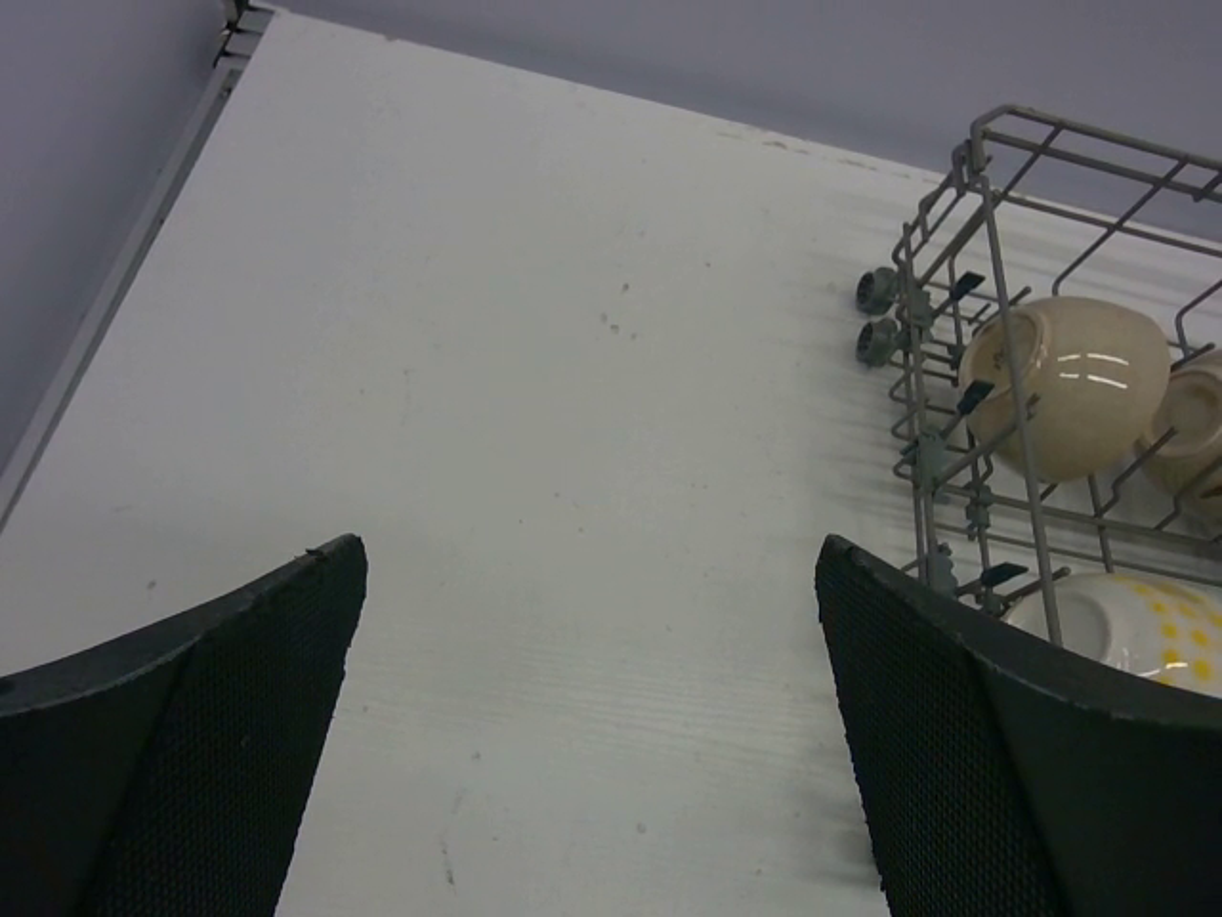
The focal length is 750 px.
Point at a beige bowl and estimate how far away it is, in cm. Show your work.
Pixel: (1070, 383)
Opposite edges: (970, 343), (1147, 423)
Size in pixels = sqrt((1147 - 970)^2 + (423 - 343)^2) = 194 px
True size: about 10.5 cm
Distance = focal length * true size / size in pixels = 750 * 10.5 / 194 = 40.6 cm
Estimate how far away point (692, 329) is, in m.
0.53
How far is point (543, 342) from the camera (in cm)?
49.7
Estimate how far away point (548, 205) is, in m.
0.55
